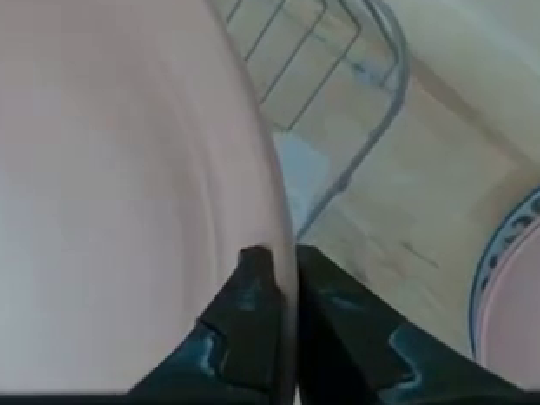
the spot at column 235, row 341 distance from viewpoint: 3 inches.
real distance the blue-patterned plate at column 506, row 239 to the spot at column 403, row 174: 3 inches.
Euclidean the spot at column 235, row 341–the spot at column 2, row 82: 4 inches.
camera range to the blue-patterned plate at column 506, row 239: 13 inches.
